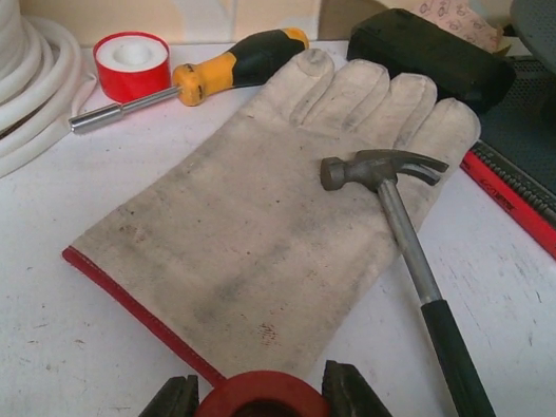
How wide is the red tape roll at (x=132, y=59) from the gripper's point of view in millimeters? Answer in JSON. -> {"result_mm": 47}
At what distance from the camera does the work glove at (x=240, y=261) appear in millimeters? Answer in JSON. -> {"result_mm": 197}
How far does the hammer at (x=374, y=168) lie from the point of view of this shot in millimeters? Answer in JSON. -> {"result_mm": 214}
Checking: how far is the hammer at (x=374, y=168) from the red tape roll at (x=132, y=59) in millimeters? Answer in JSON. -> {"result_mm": 180}
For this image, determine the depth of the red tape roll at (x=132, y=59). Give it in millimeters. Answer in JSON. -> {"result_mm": 277}
